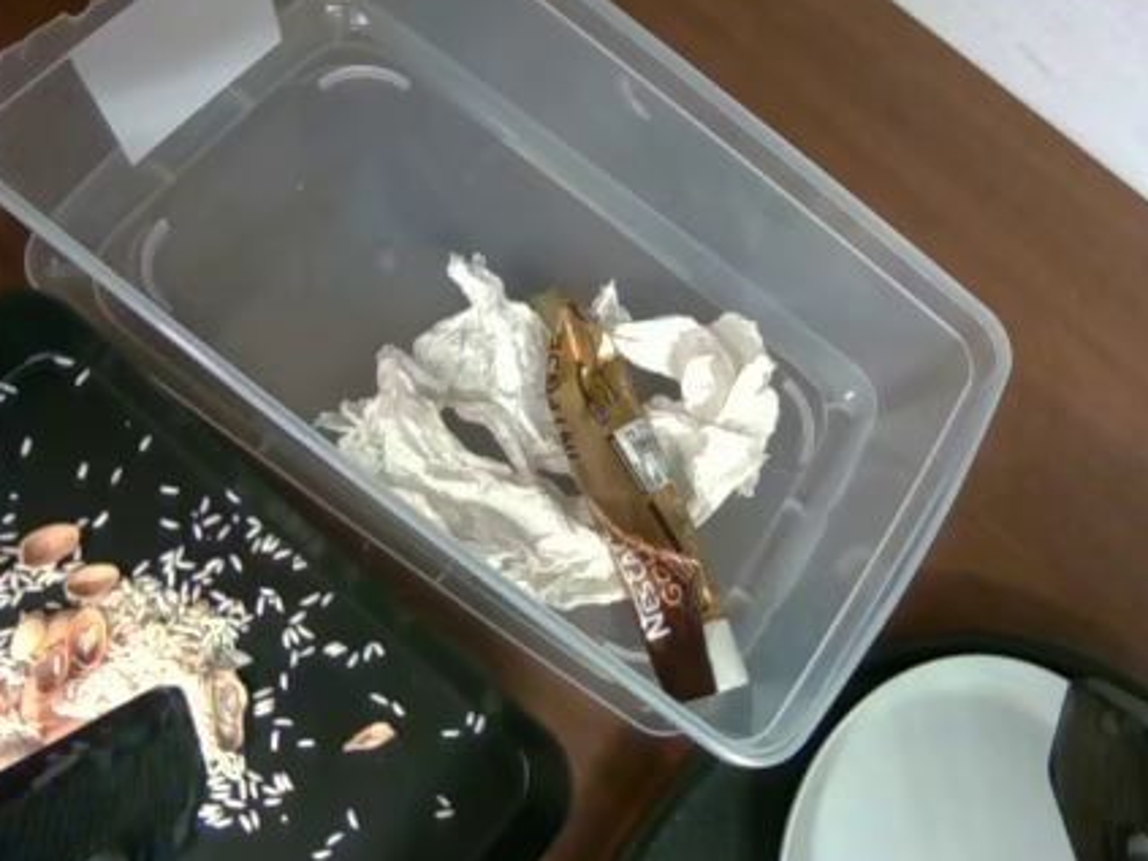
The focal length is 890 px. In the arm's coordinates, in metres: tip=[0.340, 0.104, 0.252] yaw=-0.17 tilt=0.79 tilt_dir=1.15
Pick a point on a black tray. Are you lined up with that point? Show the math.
Black tray: at (14, 376)
Where the gripper would land if lowered vertically: (463, 704)
Gap right in the picture ~ -0.173 m
Gap up in the picture ~ 0.115 m
Picture right, in the arm's axes = (cos(yaw), sin(yaw)) = (cos(-0.17), sin(-0.17)) = (0.986, -0.169)
Picture up, in the arm's axes = (-sin(yaw), cos(yaw)) = (0.169, 0.986)
Move = gap right * picture right + gap up * picture up = -0.173 * (0.986, -0.169) + 0.115 * (0.169, 0.986) = (-0.151, 0.143) m
New position = tip + move = (0.340, 0.104) + (-0.151, 0.143) = (0.189, 0.247) m
Distance to move = sqrt((-0.151)**2 + 0.143**2) = 0.208 m
Lined up (within 0.02 m)? 0.208 >= 0.02, so no
